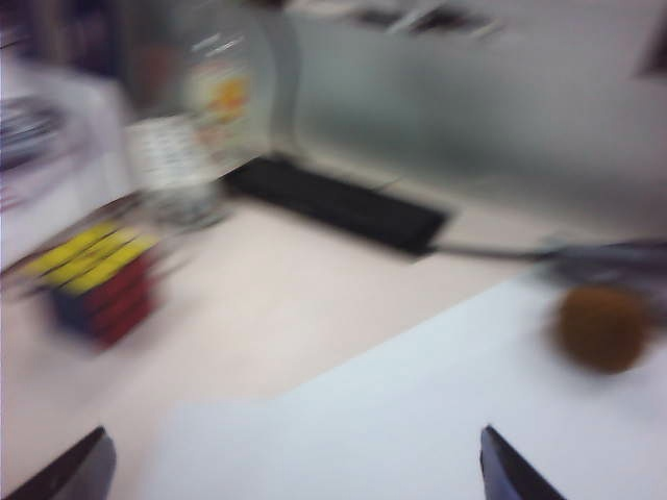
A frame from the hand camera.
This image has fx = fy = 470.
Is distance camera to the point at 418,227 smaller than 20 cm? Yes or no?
No.
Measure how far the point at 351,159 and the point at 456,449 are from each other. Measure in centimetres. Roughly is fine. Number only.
40
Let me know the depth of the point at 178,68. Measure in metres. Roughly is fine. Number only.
0.67
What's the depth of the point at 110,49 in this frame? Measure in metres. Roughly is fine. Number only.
0.65
